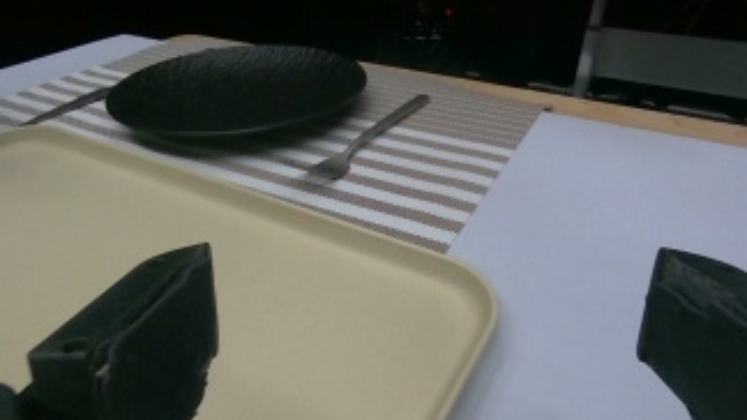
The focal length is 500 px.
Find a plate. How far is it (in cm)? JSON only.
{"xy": [236, 88], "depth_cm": 44.2}
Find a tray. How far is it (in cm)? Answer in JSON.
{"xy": [33, 213], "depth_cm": 29.5}
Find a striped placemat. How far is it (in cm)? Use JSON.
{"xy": [413, 188], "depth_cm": 31.7}
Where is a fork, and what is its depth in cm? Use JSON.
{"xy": [333, 169], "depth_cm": 33.5}
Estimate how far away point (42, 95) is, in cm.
45.9
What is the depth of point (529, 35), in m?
1.59
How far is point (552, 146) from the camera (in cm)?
36.1
